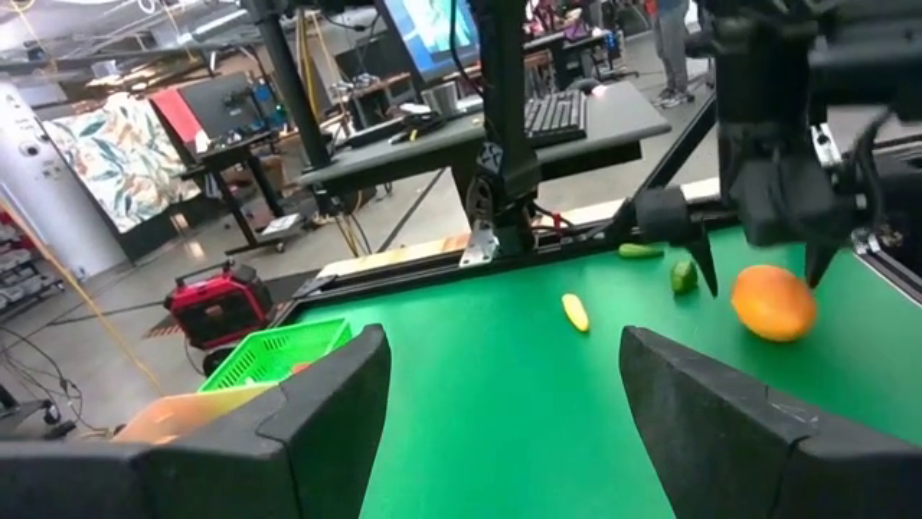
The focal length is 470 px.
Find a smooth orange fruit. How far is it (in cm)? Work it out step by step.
Location: (772, 302)
Edge pixels: (758, 335), (789, 273)
Span in pixels = √((789 - 758)² + (335 - 273)²) = 69 px
Real span ≈ 5.7 cm
Depth = focal length · real span / span in pixels = 470 · 5.7 / 69 = 38.8 cm
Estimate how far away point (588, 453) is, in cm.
35.3
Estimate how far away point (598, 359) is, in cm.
44.1
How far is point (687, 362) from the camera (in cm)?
8.3
